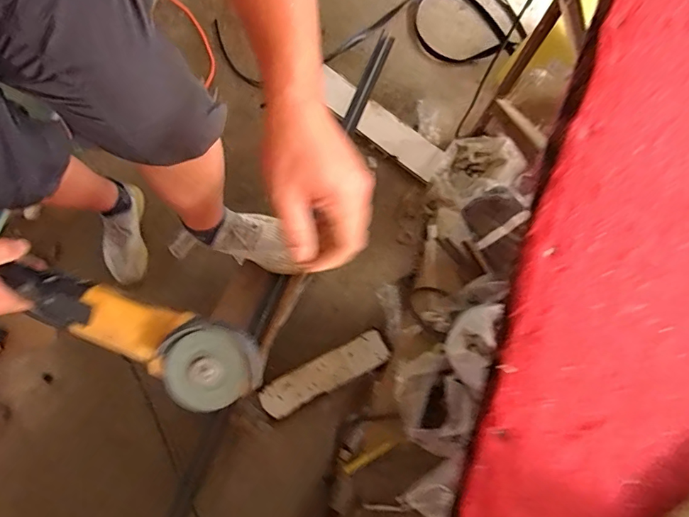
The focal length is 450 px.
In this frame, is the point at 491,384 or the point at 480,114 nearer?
the point at 491,384

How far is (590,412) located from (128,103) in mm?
516

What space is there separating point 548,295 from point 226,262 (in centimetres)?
99.0

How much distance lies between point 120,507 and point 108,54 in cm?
110.0

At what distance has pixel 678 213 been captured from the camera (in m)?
0.411

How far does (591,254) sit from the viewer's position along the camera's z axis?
398 millimetres

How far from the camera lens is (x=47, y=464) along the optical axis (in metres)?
1.090

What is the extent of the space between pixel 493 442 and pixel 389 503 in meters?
0.599

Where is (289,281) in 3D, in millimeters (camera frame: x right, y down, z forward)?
(-122, 51, 962)

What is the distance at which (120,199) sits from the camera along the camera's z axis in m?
1.087

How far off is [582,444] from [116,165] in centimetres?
132.0

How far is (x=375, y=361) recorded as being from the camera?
45.50 inches

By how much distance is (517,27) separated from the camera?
1.421 meters

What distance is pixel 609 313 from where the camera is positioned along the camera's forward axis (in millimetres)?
385

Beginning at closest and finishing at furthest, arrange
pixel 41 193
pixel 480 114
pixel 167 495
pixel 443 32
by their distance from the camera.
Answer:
1. pixel 41 193
2. pixel 167 495
3. pixel 480 114
4. pixel 443 32

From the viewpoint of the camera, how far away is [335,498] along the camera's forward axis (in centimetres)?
109.5

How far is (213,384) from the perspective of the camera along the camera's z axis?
0.451 m

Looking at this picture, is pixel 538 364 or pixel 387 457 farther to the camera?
pixel 387 457

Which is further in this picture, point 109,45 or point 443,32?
point 443,32

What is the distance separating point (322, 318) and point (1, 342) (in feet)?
2.830

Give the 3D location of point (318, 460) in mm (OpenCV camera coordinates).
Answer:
(-68, 507, 1113)

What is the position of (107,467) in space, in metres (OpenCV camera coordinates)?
(-0.621, 0.545, 1.103)

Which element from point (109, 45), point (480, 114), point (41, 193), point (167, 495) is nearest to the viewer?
point (109, 45)
